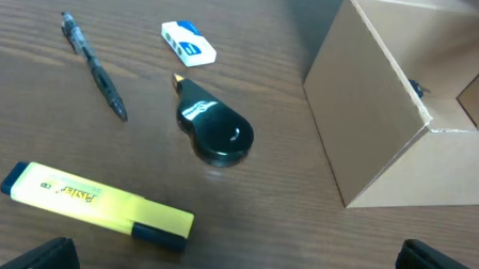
If you had to nudge the eraser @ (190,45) out of the gripper's reach, which direction, right or left, in the camera frame would you nudge it?
Left.
From the camera's view, if the gripper moved a little leftward, would the space between it and the eraser get smaller or larger?
Smaller.
